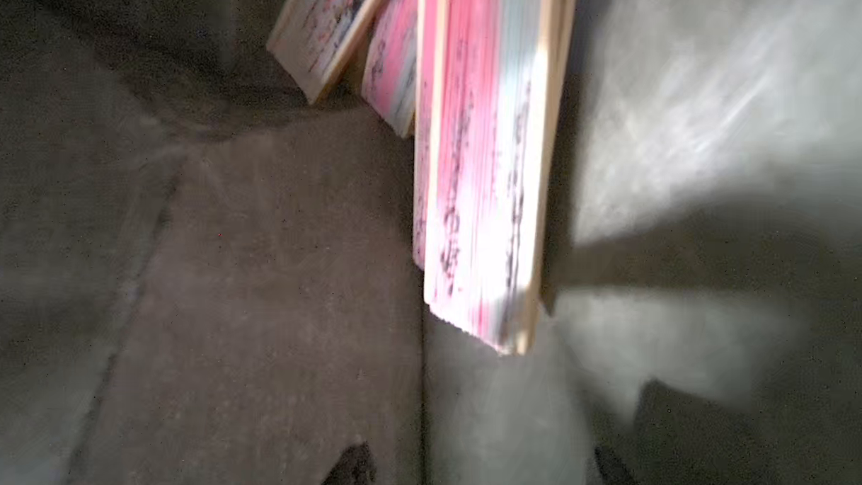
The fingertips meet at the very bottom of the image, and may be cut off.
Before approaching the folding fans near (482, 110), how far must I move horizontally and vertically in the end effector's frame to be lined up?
Right 1 mm, then up 51 mm.

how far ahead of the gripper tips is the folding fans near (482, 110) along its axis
About 61 mm.

